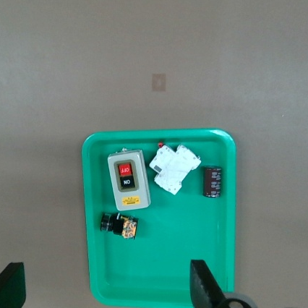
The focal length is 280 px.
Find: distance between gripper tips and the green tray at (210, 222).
It's 379 mm.
